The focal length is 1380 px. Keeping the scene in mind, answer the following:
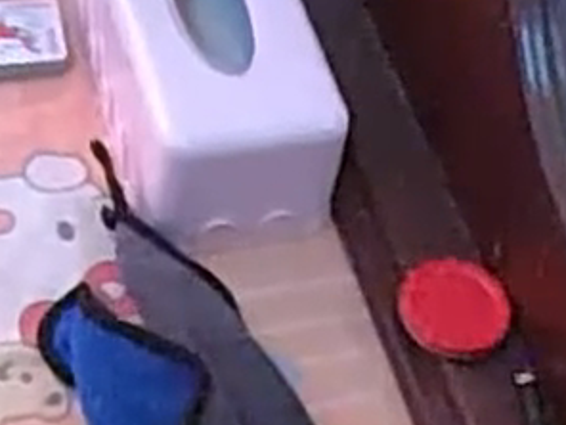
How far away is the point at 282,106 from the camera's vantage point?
830mm

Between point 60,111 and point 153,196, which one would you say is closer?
point 153,196

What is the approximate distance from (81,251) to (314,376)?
0.162 metres

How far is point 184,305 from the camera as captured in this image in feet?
2.621

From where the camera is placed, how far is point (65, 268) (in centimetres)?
84.5

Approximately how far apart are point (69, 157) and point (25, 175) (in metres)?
0.031

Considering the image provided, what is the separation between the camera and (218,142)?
81.8 centimetres

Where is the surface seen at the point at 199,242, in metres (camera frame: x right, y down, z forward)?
(-0.051, 0.018, 0.853)

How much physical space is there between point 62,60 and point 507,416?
0.374m

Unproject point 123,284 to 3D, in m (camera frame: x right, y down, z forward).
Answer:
(-0.097, 0.044, 0.837)

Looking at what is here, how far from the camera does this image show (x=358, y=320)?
0.854 metres

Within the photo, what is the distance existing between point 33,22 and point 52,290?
204 millimetres

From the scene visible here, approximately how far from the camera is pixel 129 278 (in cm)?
83.5

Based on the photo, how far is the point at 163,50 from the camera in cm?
84.2

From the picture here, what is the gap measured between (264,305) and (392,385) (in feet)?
0.311

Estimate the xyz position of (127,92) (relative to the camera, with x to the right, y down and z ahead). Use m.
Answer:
(-0.106, -0.081, 0.932)

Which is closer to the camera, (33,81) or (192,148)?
(192,148)

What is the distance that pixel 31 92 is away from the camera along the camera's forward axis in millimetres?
916

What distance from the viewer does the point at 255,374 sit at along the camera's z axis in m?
0.766

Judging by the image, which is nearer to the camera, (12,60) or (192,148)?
(192,148)

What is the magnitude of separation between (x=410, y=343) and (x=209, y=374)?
134mm
